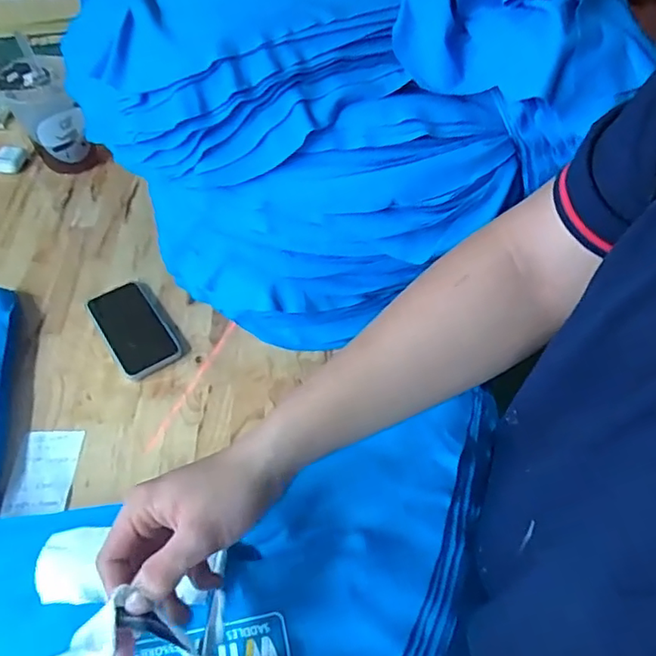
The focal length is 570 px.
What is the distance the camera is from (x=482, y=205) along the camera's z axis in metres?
0.592

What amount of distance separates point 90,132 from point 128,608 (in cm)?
51.0

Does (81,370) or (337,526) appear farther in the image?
(81,370)

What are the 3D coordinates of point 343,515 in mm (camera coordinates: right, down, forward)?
(14, 166, 502)

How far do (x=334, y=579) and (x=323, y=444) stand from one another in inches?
5.46

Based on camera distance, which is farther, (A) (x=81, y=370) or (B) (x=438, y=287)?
(A) (x=81, y=370)

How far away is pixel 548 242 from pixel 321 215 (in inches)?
11.43

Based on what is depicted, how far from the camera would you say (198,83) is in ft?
1.762

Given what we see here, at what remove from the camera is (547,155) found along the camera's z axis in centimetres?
55.0

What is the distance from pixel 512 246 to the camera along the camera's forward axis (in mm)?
385

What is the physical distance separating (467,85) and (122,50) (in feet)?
1.132

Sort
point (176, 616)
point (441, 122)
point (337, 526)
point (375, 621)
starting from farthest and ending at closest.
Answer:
1. point (441, 122)
2. point (337, 526)
3. point (375, 621)
4. point (176, 616)

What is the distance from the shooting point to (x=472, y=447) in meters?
0.532

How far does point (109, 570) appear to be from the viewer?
1.165 ft

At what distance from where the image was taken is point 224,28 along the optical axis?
528 millimetres

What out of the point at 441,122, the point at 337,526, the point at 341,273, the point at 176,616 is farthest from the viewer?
the point at 341,273

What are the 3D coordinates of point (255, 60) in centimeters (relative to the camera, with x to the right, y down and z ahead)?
(-6.7, -25.0, 53.0)

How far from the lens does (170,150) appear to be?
60.3 cm

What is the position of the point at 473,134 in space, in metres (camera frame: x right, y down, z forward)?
(0.144, -0.191, 0.563)

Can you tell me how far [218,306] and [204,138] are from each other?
20.4cm

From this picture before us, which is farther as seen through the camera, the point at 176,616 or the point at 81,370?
the point at 81,370

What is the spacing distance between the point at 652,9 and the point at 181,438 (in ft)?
4.821

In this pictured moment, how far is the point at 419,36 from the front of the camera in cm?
55.8
